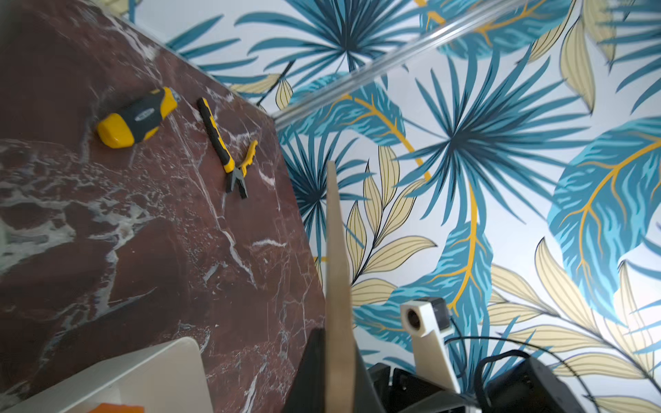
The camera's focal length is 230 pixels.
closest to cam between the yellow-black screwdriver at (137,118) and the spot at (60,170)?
The spot at (60,170)
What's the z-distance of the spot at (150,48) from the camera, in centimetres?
34.8 centimetres
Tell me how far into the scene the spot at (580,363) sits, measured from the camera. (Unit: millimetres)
542 millimetres
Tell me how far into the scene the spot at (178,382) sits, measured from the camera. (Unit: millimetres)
186 millimetres
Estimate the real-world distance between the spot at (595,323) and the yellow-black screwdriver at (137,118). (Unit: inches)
37.2 inches
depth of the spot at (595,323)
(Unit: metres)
0.533 metres
